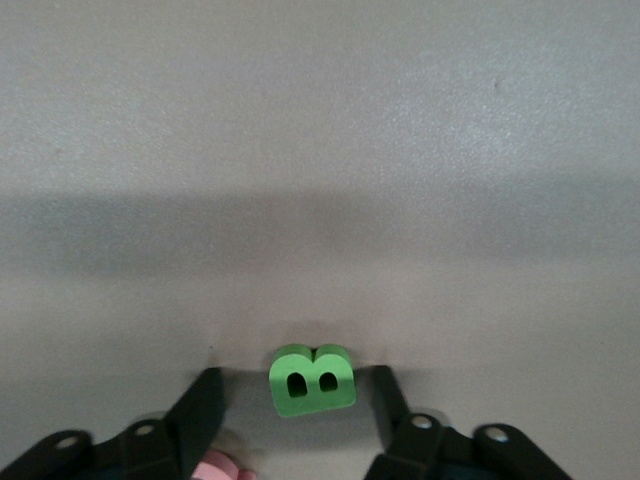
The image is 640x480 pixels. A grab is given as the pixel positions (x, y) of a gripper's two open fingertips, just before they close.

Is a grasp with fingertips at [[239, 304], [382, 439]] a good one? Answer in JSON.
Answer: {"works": true}

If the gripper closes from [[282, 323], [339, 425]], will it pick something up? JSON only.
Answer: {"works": true}

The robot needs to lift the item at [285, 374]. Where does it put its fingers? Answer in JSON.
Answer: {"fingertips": [[245, 381], [382, 370]]}

